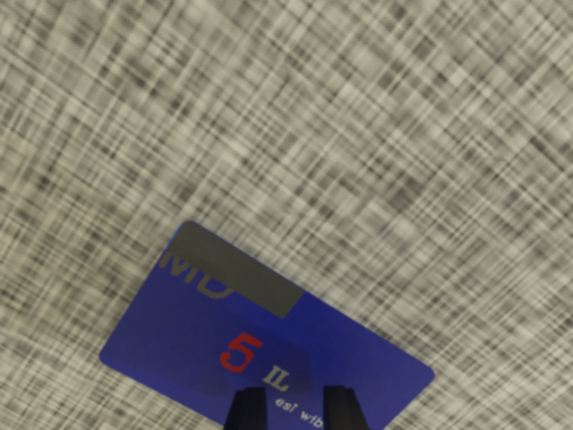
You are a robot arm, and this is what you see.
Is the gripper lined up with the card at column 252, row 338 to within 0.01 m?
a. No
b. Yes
a. No

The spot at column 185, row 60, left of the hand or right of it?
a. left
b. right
a. left

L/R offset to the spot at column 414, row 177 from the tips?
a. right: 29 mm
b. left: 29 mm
a. right: 29 mm

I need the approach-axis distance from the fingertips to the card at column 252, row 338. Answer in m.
0.007 m.

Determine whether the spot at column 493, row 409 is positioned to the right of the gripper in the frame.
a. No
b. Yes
b. Yes

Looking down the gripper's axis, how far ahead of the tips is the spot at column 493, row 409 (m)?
0.006 m.

